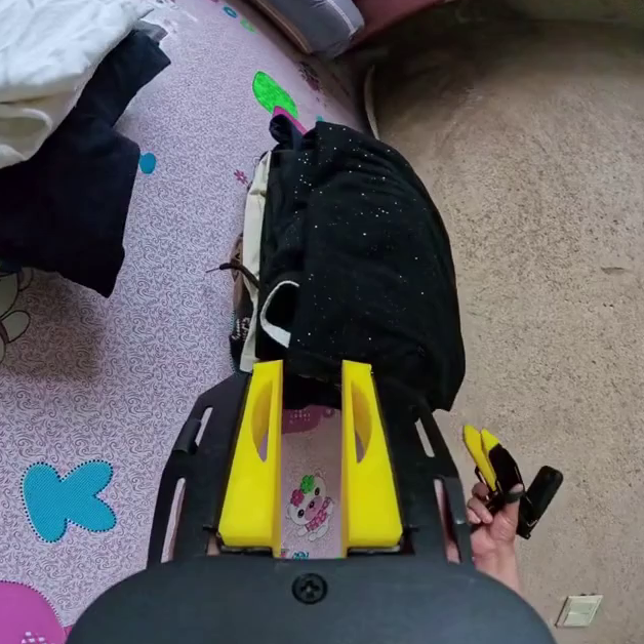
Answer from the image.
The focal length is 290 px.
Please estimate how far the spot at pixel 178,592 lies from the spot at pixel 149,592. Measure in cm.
0.7cm
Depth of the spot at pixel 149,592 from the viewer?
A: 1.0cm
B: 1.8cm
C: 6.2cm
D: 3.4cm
D: 3.4cm
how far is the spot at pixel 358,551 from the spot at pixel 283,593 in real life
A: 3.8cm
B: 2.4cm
B: 2.4cm
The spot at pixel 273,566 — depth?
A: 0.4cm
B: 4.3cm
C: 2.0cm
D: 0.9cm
B: 4.3cm
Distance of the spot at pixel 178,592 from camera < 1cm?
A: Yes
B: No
B: No
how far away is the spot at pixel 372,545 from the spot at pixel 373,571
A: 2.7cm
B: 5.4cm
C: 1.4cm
C: 1.4cm
